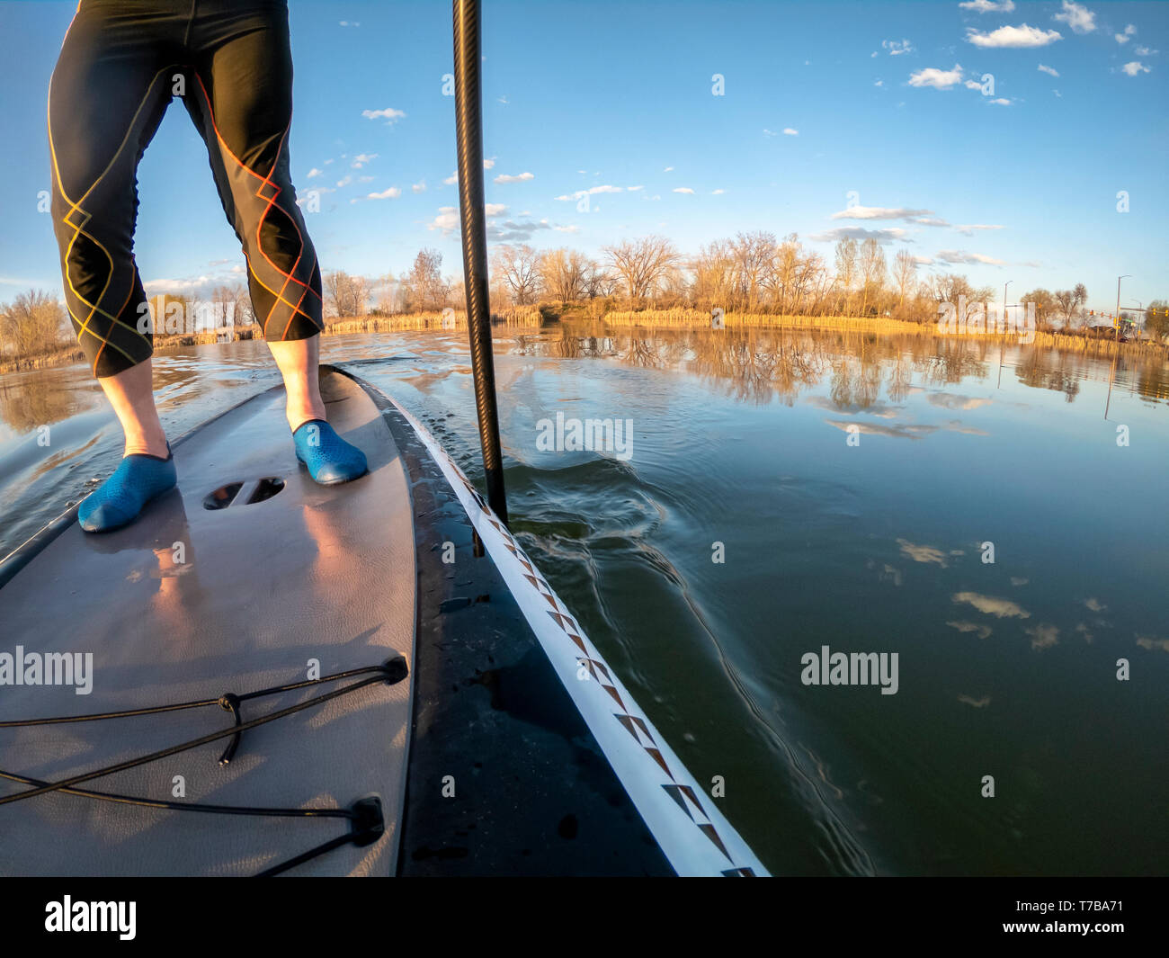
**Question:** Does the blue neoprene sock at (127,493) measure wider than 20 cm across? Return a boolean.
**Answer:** False

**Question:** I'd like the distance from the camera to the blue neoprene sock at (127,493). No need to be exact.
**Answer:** Roughly 130 cm.

